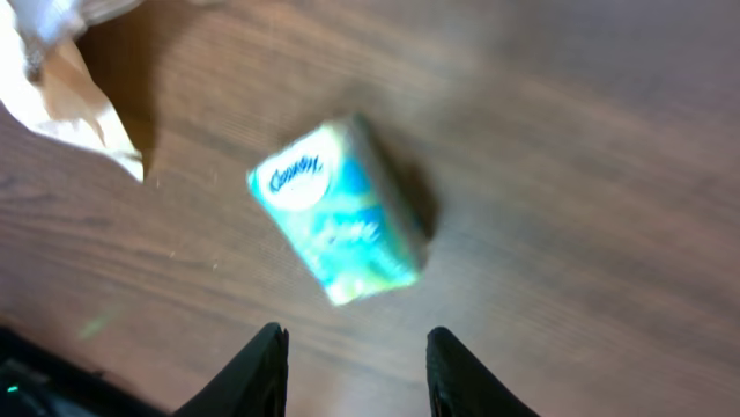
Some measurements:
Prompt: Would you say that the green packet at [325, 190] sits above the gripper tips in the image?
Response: Yes.

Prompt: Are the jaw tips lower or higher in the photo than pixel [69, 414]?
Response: Higher.

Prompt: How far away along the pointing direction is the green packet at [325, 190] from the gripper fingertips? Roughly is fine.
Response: 6 centimeters.

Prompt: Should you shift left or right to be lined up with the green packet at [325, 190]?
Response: Left.

